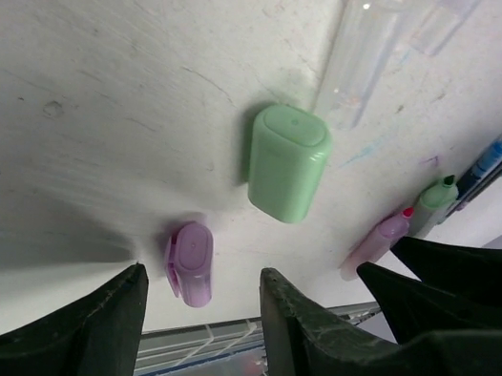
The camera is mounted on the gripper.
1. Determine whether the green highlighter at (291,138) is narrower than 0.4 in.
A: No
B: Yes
A
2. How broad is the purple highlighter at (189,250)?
0.7 in.
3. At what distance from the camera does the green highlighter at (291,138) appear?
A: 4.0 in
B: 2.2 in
A
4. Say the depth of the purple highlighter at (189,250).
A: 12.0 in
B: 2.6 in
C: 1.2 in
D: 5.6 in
D
